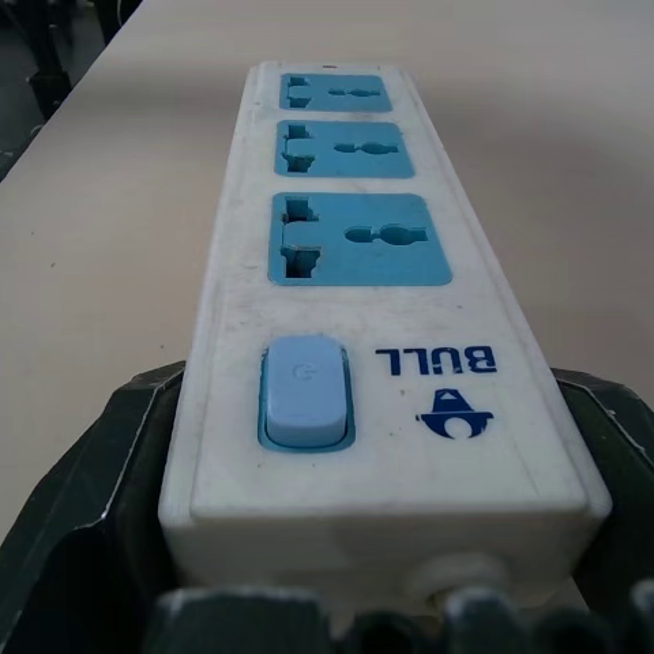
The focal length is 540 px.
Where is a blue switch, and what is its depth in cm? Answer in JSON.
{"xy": [307, 394], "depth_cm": 6.7}
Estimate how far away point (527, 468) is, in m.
0.064
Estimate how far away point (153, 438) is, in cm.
6.9
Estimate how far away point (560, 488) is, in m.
0.062
